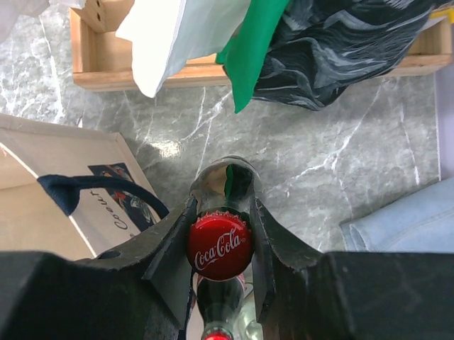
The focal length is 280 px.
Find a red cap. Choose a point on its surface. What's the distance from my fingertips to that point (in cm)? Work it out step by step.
Where the fingertips would meet: pixel (222, 203), depth ~ 14.9 cm
Red cap: pixel (229, 236), depth ~ 9.0 cm
Ahead = object depth - fingertip depth = 9.0 - 14.9 = -5.9 cm
Right of the fingertips ~ 0.4 cm
Down from the fingertips ~ 0.4 cm
Straight-line distance = sqrt(ahead**2 + right**2 + down**2) = sqrt((-5.9)**2 + 0.4**2 + 0.4**2) = 5.9 cm
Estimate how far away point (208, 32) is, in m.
0.231
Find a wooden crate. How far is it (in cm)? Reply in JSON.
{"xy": [101, 54], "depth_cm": 45.5}
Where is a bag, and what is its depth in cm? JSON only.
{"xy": [109, 216], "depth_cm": 27.5}
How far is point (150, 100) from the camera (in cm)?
46.5
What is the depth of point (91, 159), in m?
0.332
